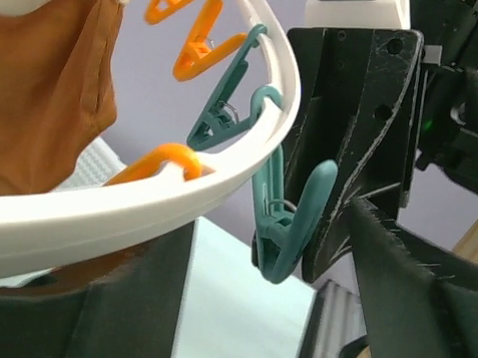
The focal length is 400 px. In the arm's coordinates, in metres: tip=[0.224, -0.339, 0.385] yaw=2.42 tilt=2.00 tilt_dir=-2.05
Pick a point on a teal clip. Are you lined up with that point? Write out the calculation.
Teal clip: at (284, 231)
Going straight down, the gripper lands at: (271, 209)
Offset right in the picture ≈ 0.008 m
Offset up in the picture ≈ -0.003 m
Picture right, in the arm's axes = (cos(yaw), sin(yaw)) = (cos(2.42), sin(2.42)) = (-0.751, 0.661)
Picture up, in the arm's axes = (-sin(yaw), cos(yaw)) = (-0.661, -0.751)
Move = offset right × picture right + offset up × picture up = 0.008 × (-0.751, 0.661) + (-0.003) × (-0.661, -0.751) = (-0.004, 0.008) m
Target = tip + move = (0.224, -0.339) + (-0.004, 0.008) = (0.220, -0.331) m
Length of the move = √((-0.004)² + 0.008²) = 0.009 m
Lined up (within 0.02 m)? 0.009 < 0.02, so yes
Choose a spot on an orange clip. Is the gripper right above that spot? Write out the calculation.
Orange clip: at (178, 153)
Going straight down, the gripper lands at: (271, 209)
Offset right in the picture ≈ -0.036 m
Offset up in the picture ≈ -0.039 m (measured in the arm's xy plane; from this camera angle, the point appears above the landing spot)
Picture right, in the arm's axes = (cos(yaw), sin(yaw)) = (cos(2.42), sin(2.42)) = (-0.751, 0.661)
Picture up, in the arm's axes = (-sin(yaw), cos(yaw)) = (-0.661, -0.751)
Move = offset right × picture right + offset up × picture up = -0.036 × (-0.751, 0.661) + (-0.039) × (-0.661, -0.751) = (0.053, 0.005) m
Target = tip + move = (0.224, -0.339) + (0.053, 0.005) = (0.277, -0.334) m
Length of the move = √(0.053² + 0.005²) = 0.053 m
Lined up (within 0.02 m)? 0.053 ≥ 0.02, so no
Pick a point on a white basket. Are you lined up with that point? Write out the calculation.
White basket: at (18, 234)
Going straight down, the gripper lands at: (271, 209)
Offset right in the picture ≈ -0.053 m
Offset up in the picture ≈ -0.076 m
Picture right, in the arm's axes = (cos(yaw), sin(yaw)) = (cos(2.42), sin(2.42)) = (-0.751, 0.661)
Picture up, in the arm's axes = (-sin(yaw), cos(yaw)) = (-0.661, -0.751)
Move = offset right × picture right + offset up × picture up = -0.053 × (-0.751, 0.661) + (-0.076) × (-0.661, -0.751) = (0.090, 0.022) m
Target = tip + move = (0.224, -0.339) + (0.090, 0.022) = (0.314, -0.317) m
Length of the move = √(0.090² + 0.022²) = 0.093 m
Lined up (within 0.02 m)? 0.093 ≥ 0.02, so no
